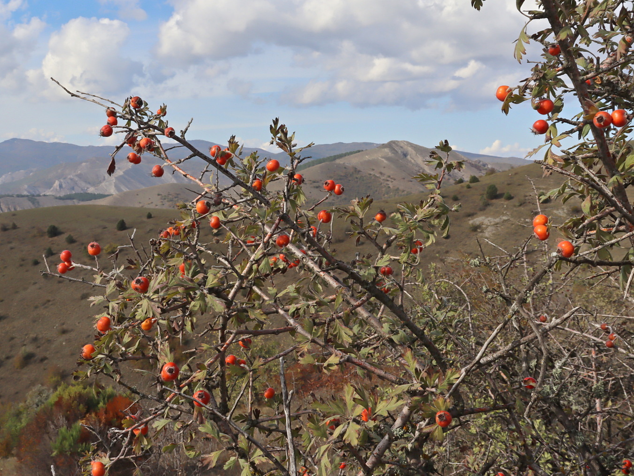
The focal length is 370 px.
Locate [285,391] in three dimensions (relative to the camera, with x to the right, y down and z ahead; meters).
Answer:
(-0.14, 0.69, 1.65)

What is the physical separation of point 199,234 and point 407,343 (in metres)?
1.50

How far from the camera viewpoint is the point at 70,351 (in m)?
37.3

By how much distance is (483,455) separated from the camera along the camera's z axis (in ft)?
16.9

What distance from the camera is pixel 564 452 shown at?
3.82 metres

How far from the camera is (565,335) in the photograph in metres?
9.96

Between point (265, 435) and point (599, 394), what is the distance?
2864 millimetres

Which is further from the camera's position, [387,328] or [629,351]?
[629,351]

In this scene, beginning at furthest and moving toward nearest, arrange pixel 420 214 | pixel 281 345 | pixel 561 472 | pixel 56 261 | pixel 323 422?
pixel 56 261 → pixel 281 345 → pixel 561 472 → pixel 420 214 → pixel 323 422

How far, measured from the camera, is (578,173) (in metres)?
2.48

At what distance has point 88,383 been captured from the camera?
21.0 m

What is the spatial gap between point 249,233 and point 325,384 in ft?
56.6

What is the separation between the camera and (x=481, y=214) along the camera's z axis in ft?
180

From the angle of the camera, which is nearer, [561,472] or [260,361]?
[260,361]

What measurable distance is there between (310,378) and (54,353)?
103 ft

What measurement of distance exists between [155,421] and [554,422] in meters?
5.09

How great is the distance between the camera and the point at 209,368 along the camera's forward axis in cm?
210

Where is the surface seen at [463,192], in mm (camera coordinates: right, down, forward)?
(26410, -8278, 66261)

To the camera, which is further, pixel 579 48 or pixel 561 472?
pixel 561 472

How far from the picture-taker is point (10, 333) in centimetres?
4070

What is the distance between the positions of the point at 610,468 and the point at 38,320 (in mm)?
53579

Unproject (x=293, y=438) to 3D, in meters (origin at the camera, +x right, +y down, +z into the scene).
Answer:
(-0.17, 1.46, 2.68)

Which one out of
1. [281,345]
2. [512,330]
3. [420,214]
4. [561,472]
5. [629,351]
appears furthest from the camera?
[281,345]
